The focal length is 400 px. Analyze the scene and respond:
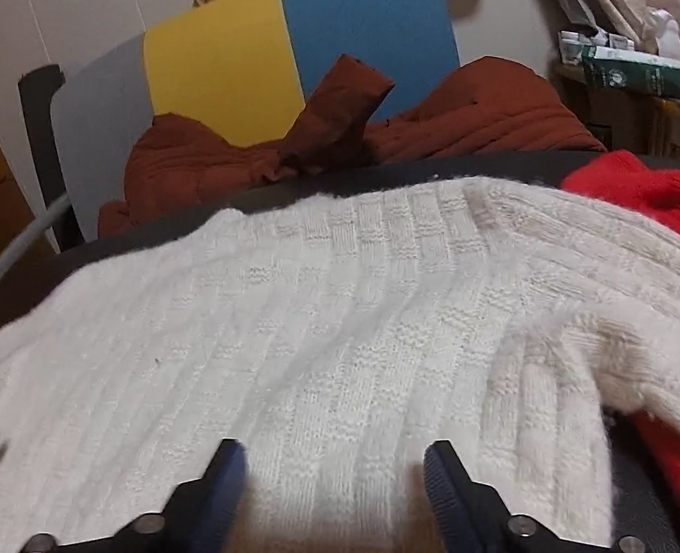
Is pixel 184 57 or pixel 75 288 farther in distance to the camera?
pixel 184 57

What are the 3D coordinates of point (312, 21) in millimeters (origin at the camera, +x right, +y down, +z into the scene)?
(-62, -626, 810)

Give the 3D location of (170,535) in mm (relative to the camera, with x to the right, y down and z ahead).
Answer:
(-37, 54, 66)

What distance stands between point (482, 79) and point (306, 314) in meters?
0.557

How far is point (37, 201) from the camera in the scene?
1.276m

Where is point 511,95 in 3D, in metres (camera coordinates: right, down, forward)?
(0.263, -0.291, 0.527)

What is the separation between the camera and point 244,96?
881 mm

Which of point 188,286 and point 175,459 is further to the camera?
point 188,286

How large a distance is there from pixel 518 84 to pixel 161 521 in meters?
0.701

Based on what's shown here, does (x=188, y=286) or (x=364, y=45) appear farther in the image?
(x=364, y=45)

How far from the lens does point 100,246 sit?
46.8 centimetres

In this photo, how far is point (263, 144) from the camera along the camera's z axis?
863 millimetres

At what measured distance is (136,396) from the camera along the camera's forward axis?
20.2 cm

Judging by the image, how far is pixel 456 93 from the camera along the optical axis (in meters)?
0.586

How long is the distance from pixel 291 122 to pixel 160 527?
3.110ft

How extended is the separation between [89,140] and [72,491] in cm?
109.7

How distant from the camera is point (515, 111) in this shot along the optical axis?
50.1cm

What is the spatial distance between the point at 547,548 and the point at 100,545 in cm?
9.7

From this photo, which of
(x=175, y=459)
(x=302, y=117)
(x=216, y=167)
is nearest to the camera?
(x=175, y=459)

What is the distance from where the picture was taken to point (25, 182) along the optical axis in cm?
122.3

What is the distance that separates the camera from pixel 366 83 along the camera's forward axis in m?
0.409

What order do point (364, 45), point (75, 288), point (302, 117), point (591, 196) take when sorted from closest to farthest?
point (591, 196) < point (75, 288) < point (302, 117) < point (364, 45)

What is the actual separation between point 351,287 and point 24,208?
1720 mm
